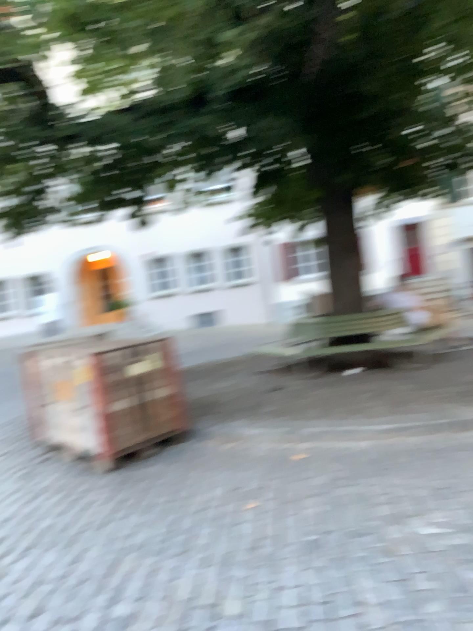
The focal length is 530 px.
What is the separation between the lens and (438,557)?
7.86 ft

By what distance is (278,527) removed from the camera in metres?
2.86

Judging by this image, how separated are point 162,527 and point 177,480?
2.29 ft

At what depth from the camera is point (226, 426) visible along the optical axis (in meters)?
4.80

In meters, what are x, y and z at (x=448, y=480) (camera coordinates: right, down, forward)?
(1.27, 1.03, 3.16)

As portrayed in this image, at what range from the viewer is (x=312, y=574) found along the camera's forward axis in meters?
2.37

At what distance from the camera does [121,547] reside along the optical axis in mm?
2857

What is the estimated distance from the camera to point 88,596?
7.86 feet

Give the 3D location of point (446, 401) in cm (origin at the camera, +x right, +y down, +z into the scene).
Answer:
(183, 81, 462)

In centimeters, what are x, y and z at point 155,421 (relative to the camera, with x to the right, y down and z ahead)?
(-66, 93, 436)

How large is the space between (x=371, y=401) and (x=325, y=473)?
5.17 feet

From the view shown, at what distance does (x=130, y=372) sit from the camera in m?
4.34

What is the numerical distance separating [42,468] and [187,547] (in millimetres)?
2119

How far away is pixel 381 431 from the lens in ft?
13.6

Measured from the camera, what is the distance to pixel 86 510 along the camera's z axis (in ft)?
11.2

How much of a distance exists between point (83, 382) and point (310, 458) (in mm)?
1870

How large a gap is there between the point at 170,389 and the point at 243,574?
7.07ft
